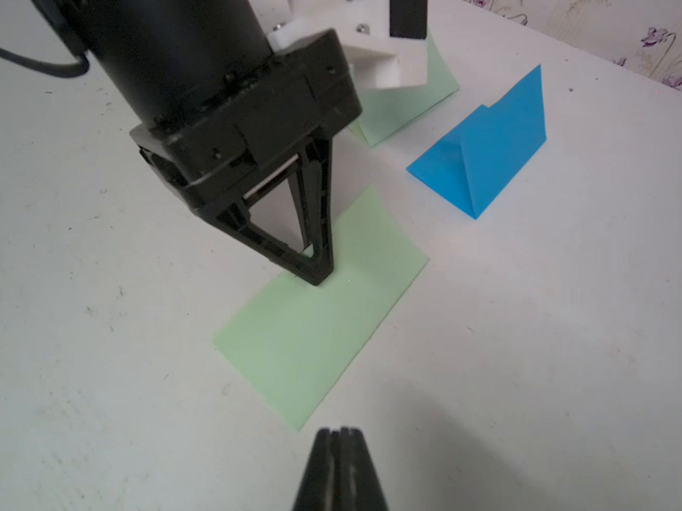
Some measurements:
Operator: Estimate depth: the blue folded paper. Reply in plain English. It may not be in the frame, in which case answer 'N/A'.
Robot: I'd estimate 23.9 centimeters.
